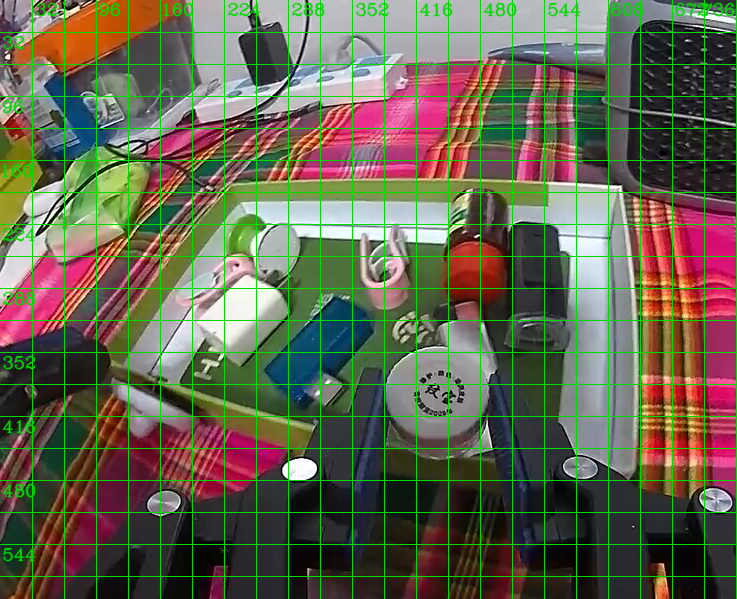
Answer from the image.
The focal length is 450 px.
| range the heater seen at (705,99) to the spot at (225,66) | 706 mm |
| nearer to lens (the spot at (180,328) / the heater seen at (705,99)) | The heater seen at (705,99) |
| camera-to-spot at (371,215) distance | 264 mm |
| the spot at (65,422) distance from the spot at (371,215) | 235 mm |
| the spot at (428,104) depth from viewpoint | 388 mm |
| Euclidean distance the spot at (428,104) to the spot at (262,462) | 336 mm |
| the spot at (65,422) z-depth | 231 mm |
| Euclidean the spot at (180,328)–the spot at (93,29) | 502 mm |
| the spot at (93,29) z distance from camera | 453 mm |
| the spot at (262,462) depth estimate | 187 mm |
